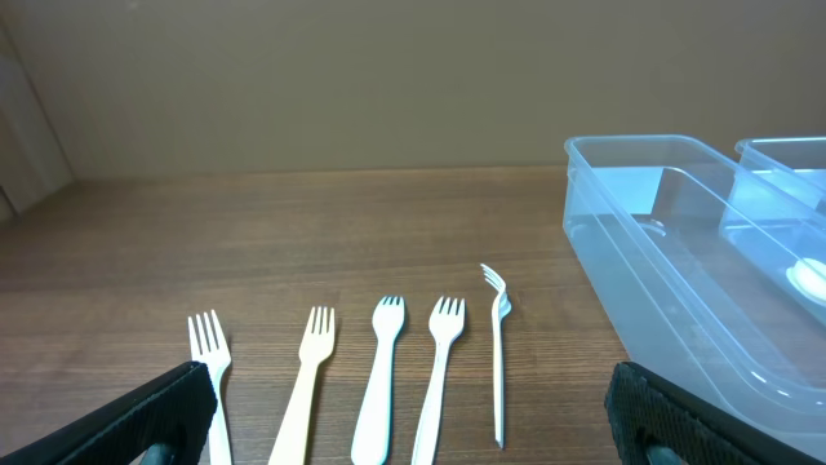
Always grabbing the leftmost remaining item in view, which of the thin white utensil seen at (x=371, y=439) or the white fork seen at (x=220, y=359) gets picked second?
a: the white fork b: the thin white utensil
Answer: b
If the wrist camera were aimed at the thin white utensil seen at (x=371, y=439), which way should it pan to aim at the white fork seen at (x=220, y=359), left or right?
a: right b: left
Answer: b
